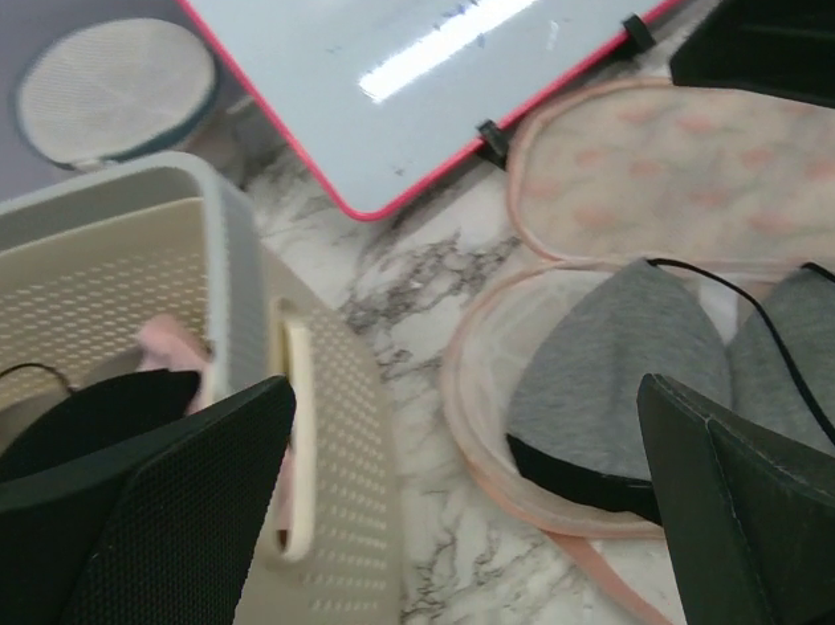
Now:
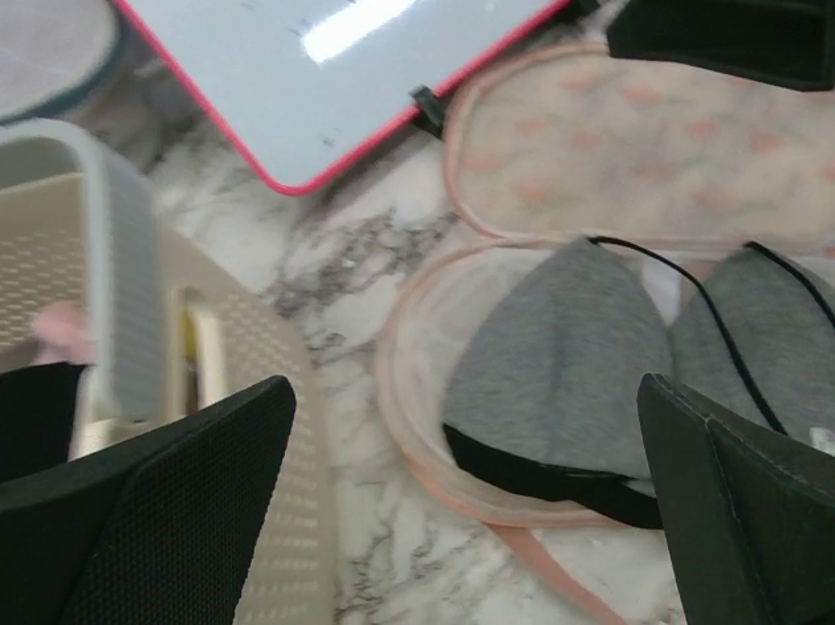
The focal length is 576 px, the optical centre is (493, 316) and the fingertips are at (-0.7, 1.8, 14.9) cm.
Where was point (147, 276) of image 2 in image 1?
[254, 286]
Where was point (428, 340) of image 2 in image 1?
[492, 357]
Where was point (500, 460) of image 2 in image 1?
[562, 470]
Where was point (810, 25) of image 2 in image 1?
out of view
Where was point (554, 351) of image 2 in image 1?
[614, 368]
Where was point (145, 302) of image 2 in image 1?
[252, 308]
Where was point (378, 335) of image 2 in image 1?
[443, 352]
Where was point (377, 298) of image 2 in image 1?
[442, 317]
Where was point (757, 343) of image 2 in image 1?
[816, 362]
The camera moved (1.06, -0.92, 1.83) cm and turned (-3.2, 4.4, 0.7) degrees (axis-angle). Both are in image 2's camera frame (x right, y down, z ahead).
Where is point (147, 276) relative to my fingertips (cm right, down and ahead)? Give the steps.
In image 1: (254, 286)
Lens distortion: small
Corrected for the turn = (254, 286) rotated by (3.2, -4.4, -0.7) degrees = (199, 255)
Parallax in x = 199 − 147 = 52 px
Pixels from centre = 199 − 493 = -294 px
Depth = (focal length × move right − pixels from centre × move ahead) ÷ parallax = (576 × 1.06 − (-294) × 1.83) ÷ 52 = (610.56 − (-538.02)) ÷ 52 = 1148.58 ÷ 52 = 22.1 cm
Right of the camera = (x − centre x) × depth ÷ focal length = (147 − 493) × 22.1 ÷ 576 = -13.3 cm
Down from the camera = (y − centre y) × depth ÷ focal length = (276 − 316) × 22.1 ÷ 576 = -1.5 cm
Offset = (right, down, depth) − fingertips = (-13.3, -1.5, 22.1) − (-0.7, 1.8, 14.9) = (-12.6, -3.3, 7.2) cm
Between the fingers? no
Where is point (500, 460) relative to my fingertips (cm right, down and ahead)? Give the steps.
In image 1: (562, 470)
Lens distortion: small
Corrected for the turn = (562, 470) rotated by (3.2, -4.4, -0.7) degrees = (518, 435)
Parallax in y = 435 − 460 = -25 px
Pixels from centre = 435 − 316 = 119 px
Depth = (focal length × move down − pixels from centre × move ahead) ÷ parallax = (576 × (-0.92) − 119 × 1.83) ÷ (-25) = (-529.92 − 217.77) ÷ (-25) = -747.69 ÷ (-25) = 29.9 cm
Right of the camera = (x − centre x) × depth ÷ focal length = (500 − 493) × 29.9 ÷ 576 = 0.4 cm
Down from the camera = (y − centre y) × depth ÷ focal length = (460 − 316) × 29.9 ÷ 576 = 7.5 cm
Offset = (right, down, depth) − fingertips = (0.4, 7.5, 29.9) − (-0.7, 1.8, 14.9) = (1.1, 5.7, 15.0) cm
Between the fingers? no
